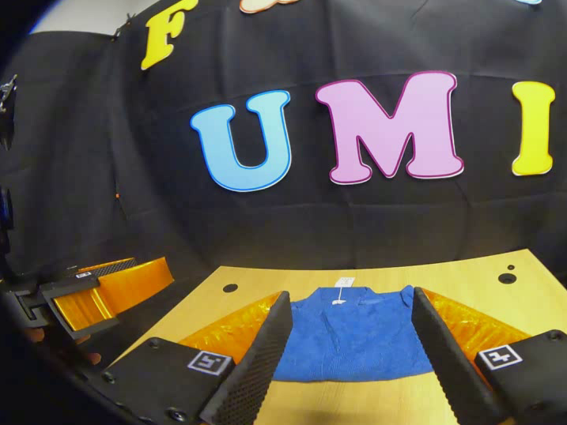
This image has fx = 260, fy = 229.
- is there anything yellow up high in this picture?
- yes, there's something yellow up high.
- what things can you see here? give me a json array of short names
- ["blue folded cloth", "wooden table", "black cloth backdrop", "colorful letters", "gripper with orange fingers", "second gripper at the left"]
- Measured from the camera, is point (160,329) farther than the wooden table at pixel (467,280)? (yes/no)
- Yes
- how far between point (142,220) and the wooden table at pixel (467,280)
- 44.2 in
- Who's farther from the camera here, point (142,220) or point (301,292)?
- Point (142,220)
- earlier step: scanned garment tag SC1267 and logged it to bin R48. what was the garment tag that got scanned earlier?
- the scanned garment tag was SC1267.
- By how much does the camera's distance to point (426,227) exceed its distance to point (407,367)?
- 11.4 in
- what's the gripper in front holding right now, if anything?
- it doesn't seem to be holding anything, its fingers are open.
